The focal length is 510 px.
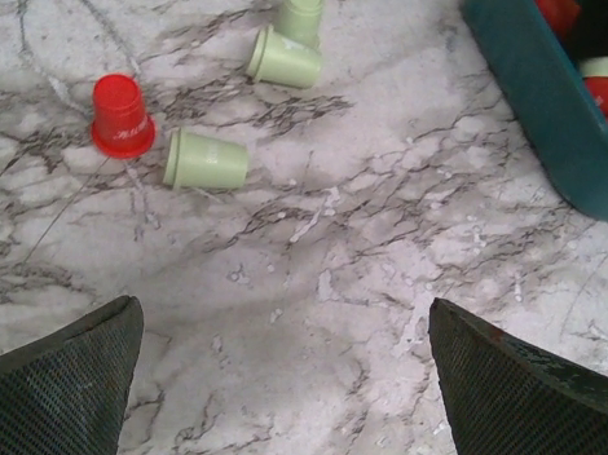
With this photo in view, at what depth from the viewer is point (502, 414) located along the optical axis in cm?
9.7

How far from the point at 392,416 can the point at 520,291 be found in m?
0.110

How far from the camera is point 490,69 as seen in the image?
378mm

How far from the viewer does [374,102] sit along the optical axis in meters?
0.346

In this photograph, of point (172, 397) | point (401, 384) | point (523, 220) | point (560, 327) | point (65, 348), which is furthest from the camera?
point (523, 220)

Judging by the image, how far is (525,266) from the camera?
30.6 cm

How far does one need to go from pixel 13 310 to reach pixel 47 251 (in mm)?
35

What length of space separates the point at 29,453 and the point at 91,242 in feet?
0.657

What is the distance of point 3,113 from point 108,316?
0.237m

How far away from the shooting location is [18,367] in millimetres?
88

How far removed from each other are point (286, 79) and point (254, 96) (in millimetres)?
24

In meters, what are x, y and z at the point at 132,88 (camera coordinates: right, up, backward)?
(-0.091, 0.074, -0.268)

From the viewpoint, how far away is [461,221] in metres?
0.314

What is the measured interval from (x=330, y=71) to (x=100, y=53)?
0.502 ft

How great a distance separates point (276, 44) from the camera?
12.30 inches

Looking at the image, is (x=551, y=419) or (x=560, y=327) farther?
(x=560, y=327)

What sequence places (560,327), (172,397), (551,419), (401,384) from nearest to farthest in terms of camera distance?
(551,419)
(172,397)
(401,384)
(560,327)

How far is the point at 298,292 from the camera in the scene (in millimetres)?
276

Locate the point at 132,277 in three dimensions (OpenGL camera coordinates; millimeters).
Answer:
(-91, -26, -265)

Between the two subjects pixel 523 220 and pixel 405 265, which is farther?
pixel 523 220

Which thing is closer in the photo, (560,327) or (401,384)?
(401,384)

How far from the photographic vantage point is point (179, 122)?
0.315 meters

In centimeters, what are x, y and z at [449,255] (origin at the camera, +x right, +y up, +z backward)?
(8.6, -1.7, -30.1)
